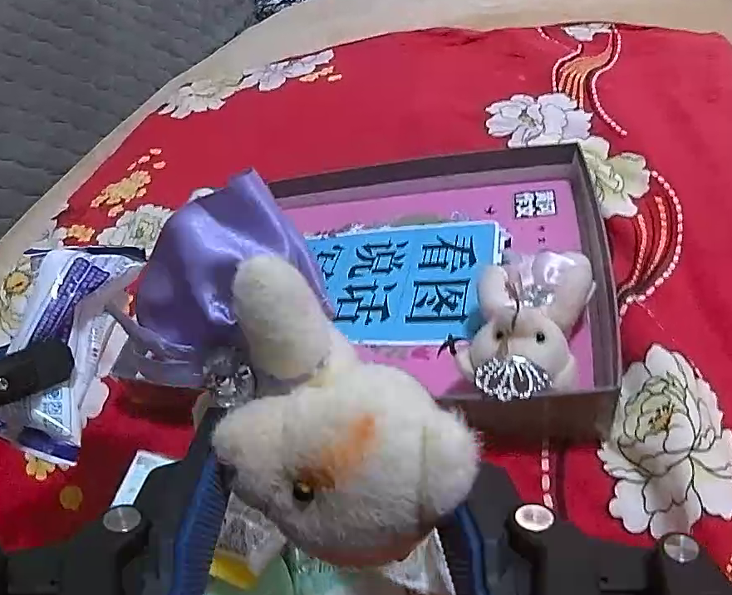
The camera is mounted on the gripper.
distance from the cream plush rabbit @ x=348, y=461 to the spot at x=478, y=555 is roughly 2.9 cm
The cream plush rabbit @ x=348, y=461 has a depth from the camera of 8.9 cm.
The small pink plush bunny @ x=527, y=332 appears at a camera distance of 22.7 cm.
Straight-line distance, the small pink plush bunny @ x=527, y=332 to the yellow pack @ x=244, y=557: 15.5 cm.
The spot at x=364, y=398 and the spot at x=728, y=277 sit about 28.6 cm from each other.
